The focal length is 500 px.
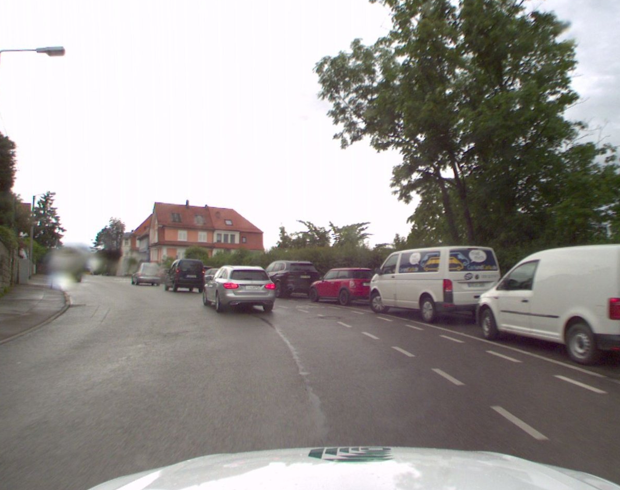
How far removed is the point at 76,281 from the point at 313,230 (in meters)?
24.3

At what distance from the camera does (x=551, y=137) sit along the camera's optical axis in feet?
51.3

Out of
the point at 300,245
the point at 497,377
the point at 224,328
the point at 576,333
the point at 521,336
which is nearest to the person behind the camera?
the point at 497,377

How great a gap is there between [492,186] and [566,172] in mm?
2410

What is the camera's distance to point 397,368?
291 inches

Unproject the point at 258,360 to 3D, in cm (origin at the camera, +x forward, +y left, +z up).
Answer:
(826, 80, -186)

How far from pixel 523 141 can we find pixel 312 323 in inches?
408

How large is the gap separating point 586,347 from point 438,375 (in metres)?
2.42

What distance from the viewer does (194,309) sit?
17650 millimetres

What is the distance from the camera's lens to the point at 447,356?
8.23m

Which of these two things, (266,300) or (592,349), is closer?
(592,349)

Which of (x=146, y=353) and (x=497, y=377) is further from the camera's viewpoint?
(x=146, y=353)

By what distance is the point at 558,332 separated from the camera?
778 centimetres

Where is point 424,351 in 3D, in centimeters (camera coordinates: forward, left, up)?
(881, -207, -188)

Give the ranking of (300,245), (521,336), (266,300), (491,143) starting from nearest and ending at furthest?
(521,336)
(266,300)
(491,143)
(300,245)

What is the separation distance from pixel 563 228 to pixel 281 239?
994 inches

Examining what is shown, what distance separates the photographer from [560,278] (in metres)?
7.82

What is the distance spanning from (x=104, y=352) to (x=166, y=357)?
64.8 inches

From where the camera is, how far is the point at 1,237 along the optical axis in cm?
2257

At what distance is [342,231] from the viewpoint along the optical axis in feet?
121

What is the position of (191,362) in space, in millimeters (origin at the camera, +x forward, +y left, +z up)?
(8244, 1872, -1884)

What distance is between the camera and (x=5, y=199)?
25.8 m

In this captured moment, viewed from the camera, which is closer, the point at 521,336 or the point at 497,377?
the point at 497,377
